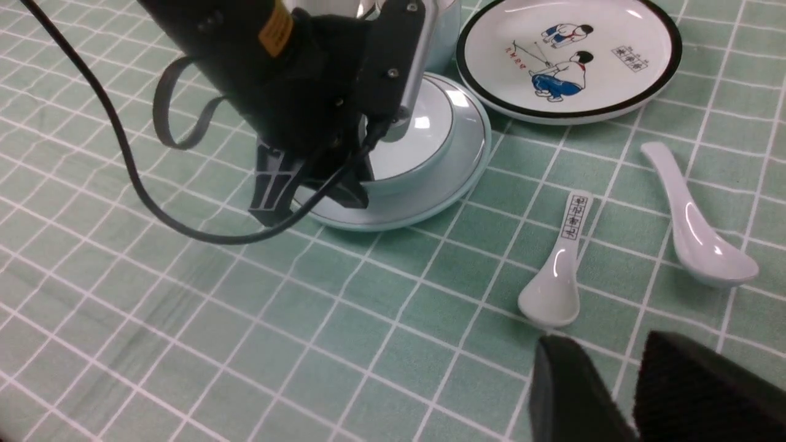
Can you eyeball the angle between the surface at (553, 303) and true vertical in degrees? 67
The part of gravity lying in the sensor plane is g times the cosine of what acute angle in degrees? 52
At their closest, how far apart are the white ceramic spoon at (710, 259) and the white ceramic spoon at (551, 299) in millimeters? 48
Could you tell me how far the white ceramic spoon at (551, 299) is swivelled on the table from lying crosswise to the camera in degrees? 61
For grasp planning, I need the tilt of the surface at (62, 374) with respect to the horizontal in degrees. 0
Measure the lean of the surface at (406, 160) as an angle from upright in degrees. 81
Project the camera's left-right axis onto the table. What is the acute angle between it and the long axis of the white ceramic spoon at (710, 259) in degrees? 81
